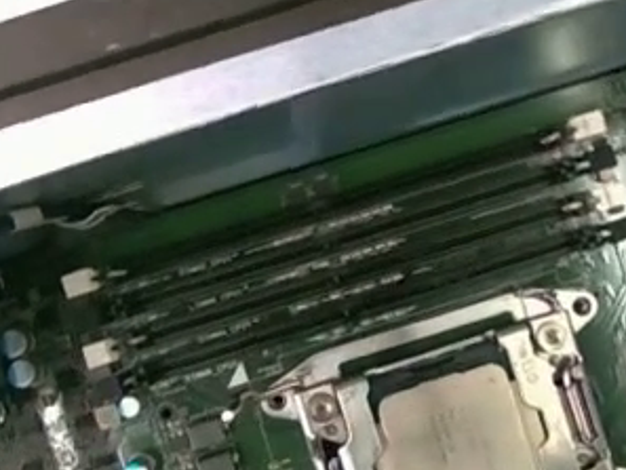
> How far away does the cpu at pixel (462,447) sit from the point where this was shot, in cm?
23.9 cm
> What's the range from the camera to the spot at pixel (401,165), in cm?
24.9 cm
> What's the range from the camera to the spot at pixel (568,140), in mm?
240 mm
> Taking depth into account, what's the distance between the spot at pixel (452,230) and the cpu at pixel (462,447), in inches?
2.5 in
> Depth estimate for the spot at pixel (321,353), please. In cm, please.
24.7 cm
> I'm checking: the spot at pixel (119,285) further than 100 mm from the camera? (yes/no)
Yes
